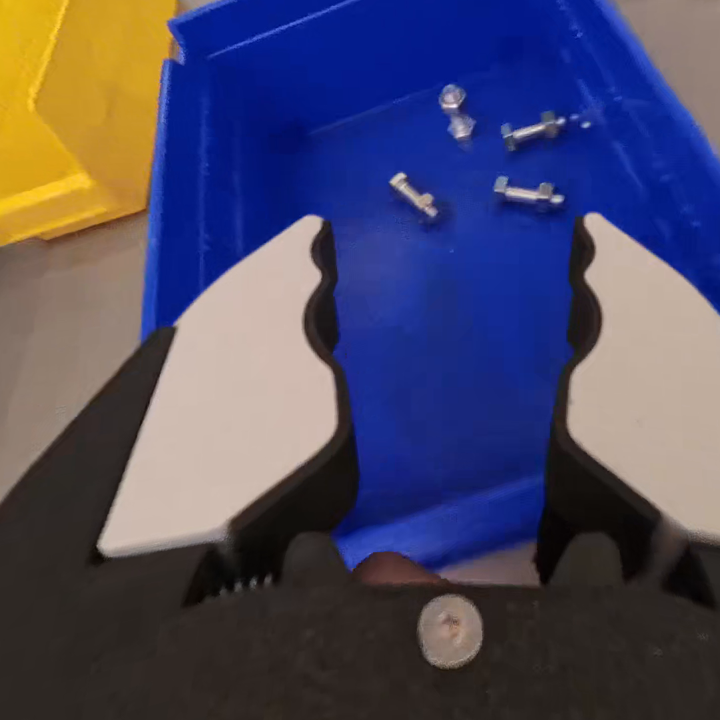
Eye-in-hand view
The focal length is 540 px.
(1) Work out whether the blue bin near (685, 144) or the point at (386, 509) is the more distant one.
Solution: The point at (386, 509)
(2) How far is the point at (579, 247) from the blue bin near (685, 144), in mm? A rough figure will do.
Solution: Around 100 mm
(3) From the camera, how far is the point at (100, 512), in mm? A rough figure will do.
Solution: Around 74 mm
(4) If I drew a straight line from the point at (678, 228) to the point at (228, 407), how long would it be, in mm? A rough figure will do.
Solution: Around 187 mm
